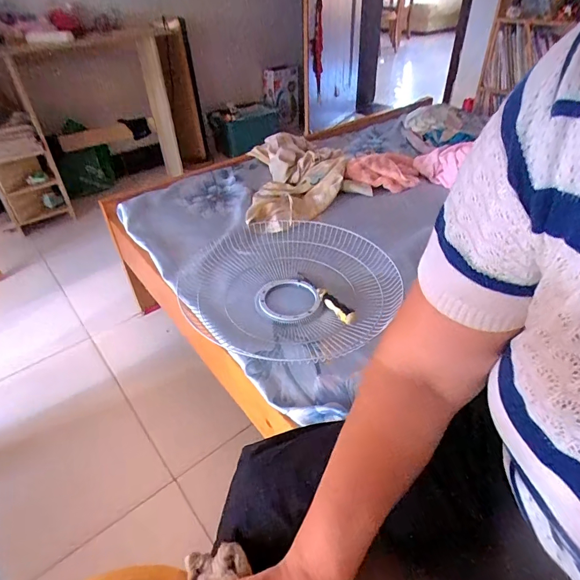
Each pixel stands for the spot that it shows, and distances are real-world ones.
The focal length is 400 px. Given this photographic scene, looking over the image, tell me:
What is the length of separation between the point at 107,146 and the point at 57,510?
1.64 metres

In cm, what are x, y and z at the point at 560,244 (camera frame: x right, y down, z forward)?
(14.8, -2.5, 21.7)

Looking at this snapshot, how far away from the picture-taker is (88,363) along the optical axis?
1168 millimetres

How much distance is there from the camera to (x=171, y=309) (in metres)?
0.94

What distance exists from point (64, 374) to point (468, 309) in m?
1.20

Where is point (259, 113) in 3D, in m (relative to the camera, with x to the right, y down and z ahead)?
(-0.170, -0.986, 2.211)

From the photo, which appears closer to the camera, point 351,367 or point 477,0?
point 351,367

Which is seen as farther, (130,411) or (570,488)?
(130,411)

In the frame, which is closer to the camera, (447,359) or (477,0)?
(447,359)

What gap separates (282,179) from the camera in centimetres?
117.1

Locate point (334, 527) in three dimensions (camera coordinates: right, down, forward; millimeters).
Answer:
(38, 201, 336)

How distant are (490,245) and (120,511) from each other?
0.99 metres

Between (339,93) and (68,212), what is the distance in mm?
1835

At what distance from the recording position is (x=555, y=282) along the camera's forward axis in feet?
0.75

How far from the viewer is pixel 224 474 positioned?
0.94 meters

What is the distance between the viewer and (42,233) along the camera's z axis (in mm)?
1813

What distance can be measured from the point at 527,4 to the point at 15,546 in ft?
8.46

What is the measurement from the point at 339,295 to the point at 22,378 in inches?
36.98

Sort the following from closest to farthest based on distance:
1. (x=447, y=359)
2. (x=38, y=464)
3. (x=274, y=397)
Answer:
(x=447, y=359)
(x=274, y=397)
(x=38, y=464)

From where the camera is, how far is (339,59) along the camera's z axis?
2448 millimetres

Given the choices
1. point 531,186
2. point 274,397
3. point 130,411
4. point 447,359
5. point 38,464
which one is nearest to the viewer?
point 531,186

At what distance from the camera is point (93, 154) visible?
75.35 inches

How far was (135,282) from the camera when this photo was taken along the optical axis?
4.068 feet
